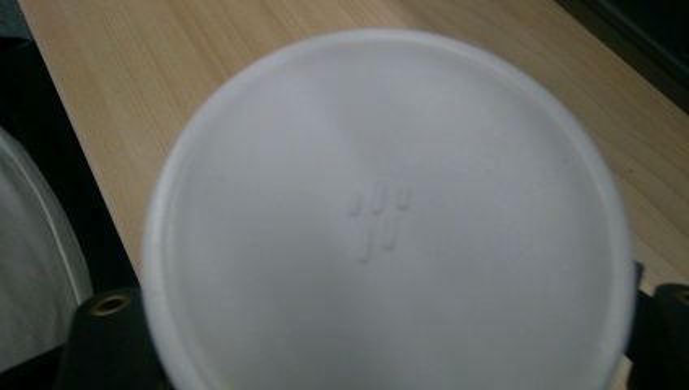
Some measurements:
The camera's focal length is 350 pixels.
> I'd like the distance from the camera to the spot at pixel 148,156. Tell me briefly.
That's 24.7 centimeters.
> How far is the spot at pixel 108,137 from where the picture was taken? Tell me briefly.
That's 25.2 centimeters.
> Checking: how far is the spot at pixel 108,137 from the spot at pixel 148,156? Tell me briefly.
Approximately 3.6 centimeters.
